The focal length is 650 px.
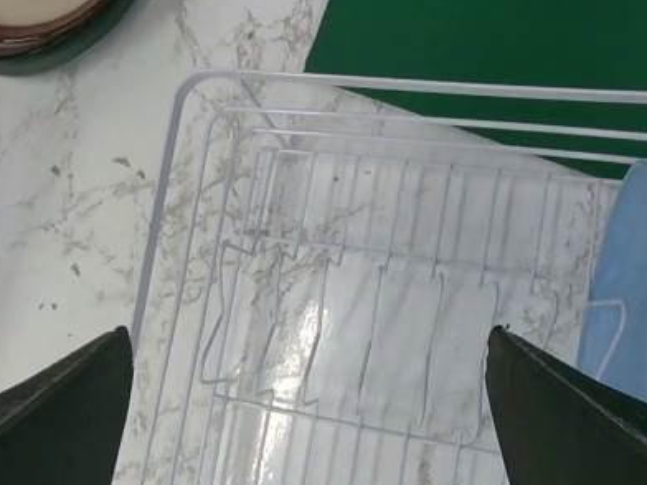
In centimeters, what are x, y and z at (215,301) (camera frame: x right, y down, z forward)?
(-7.8, 4.2, 46.4)

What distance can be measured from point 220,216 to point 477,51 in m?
0.210

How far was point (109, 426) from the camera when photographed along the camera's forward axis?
0.132 meters

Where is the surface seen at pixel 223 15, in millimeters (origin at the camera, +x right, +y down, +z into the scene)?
(-78, -176, 504)

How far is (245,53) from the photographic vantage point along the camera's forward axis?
1.616 ft

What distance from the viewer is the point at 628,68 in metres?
0.397

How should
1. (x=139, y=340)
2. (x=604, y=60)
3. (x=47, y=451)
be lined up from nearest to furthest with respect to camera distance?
(x=47, y=451) < (x=604, y=60) < (x=139, y=340)

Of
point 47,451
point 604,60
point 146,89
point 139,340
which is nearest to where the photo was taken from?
point 47,451

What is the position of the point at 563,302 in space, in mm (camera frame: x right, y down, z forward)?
(150, 38, 403)

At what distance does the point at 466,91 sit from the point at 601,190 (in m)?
0.118

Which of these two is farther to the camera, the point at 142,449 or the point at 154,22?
the point at 154,22

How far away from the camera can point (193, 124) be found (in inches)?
19.46

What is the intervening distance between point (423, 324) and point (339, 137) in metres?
0.144

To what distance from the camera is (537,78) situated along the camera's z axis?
415 millimetres

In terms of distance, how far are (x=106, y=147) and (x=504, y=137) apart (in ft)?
0.994

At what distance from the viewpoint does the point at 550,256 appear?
0.410 meters

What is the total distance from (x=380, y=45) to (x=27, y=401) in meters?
0.393

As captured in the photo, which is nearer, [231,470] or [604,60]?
[604,60]

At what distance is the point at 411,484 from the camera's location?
407 millimetres

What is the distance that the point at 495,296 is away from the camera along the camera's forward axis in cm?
41.3

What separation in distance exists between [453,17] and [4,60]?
34.1 cm

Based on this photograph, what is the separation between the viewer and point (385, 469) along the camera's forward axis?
41.3 cm
